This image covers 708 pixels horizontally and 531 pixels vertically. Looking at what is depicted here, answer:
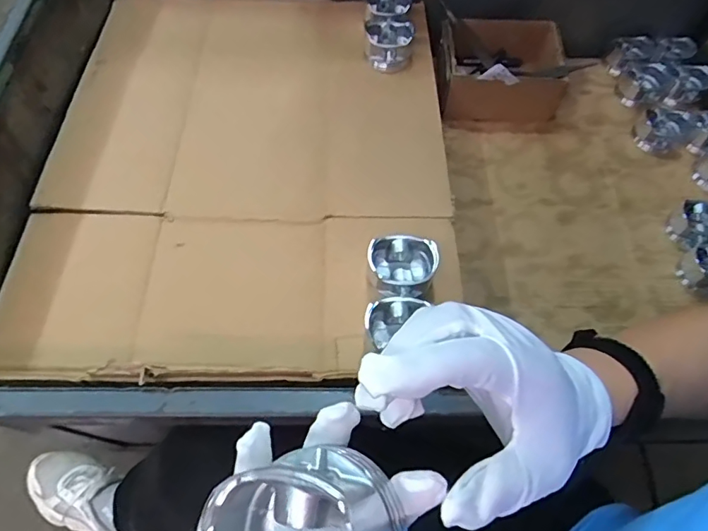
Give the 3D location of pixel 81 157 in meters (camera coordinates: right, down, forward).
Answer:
(-0.353, -0.141, 0.627)

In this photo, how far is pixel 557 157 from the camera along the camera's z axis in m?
0.795

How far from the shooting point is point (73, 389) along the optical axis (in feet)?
1.286

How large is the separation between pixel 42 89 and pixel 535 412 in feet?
2.283

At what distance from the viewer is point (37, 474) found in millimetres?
778

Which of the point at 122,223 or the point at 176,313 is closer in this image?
the point at 176,313

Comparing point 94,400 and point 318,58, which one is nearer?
point 94,400

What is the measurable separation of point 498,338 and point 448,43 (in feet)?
2.250

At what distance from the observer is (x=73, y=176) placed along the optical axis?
0.613m

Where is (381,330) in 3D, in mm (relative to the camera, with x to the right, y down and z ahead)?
(29, 70, 523)

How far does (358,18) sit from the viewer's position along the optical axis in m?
0.795

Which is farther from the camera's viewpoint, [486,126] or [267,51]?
[486,126]

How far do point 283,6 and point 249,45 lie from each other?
10.3 cm

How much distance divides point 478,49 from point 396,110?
0.248m

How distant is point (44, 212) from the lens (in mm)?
588

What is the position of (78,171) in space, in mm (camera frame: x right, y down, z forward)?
(-351, -121, 617)

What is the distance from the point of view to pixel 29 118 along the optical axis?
598 millimetres

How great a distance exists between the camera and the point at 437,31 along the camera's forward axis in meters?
0.803

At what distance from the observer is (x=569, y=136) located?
0.814m

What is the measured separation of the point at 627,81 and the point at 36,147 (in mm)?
913

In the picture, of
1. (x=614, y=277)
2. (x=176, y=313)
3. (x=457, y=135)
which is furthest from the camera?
(x=457, y=135)

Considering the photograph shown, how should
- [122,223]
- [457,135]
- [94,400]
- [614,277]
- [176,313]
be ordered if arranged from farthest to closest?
[457,135], [614,277], [122,223], [176,313], [94,400]

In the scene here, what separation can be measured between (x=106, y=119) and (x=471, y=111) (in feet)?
1.830
